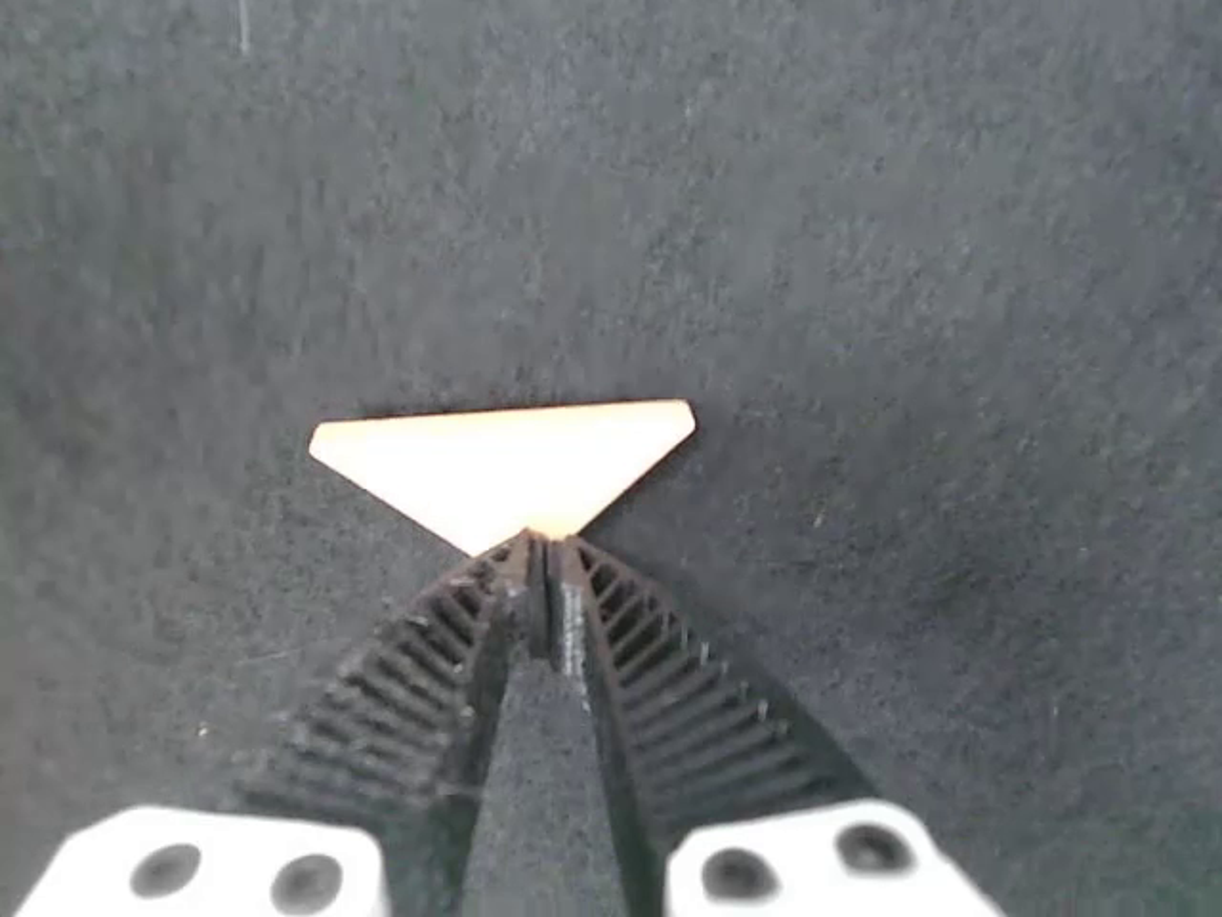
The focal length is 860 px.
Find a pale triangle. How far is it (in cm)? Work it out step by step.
Location: (506, 457)
Edges: (501, 409), (510, 535)
Apparent size = √((510 - 501)² + (535 - 409)²) = 126 px
Physical size ≈ 1.8 cm
Distance from the camera = focal length · physical size / apparent size = 860 · 1.8 / 126 = 12.3 cm
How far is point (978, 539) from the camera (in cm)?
12.2
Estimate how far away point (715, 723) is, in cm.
9.1
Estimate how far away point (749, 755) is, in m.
0.086
